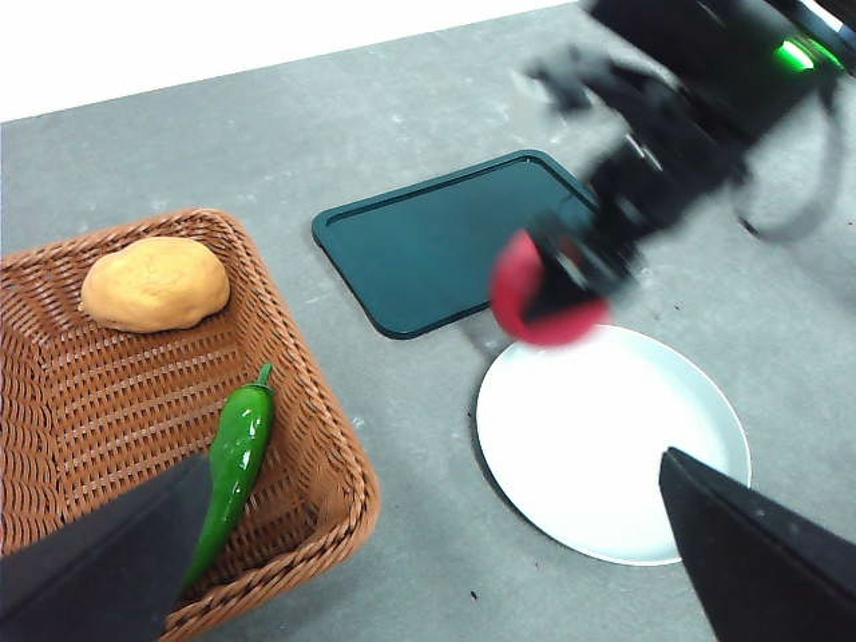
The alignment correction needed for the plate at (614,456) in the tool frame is 12.2cm to the right and 16.5cm down.
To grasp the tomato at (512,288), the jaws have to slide right.
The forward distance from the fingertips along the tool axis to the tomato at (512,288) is 28.6cm.
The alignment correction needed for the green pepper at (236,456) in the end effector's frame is 12.1cm to the left and 13.1cm down.
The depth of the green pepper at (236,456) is 36.1cm.
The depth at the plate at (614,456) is 42.4cm.
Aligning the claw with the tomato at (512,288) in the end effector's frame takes 4.9cm to the right and 5.1cm down.
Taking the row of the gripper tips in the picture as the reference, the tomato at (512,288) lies above it.
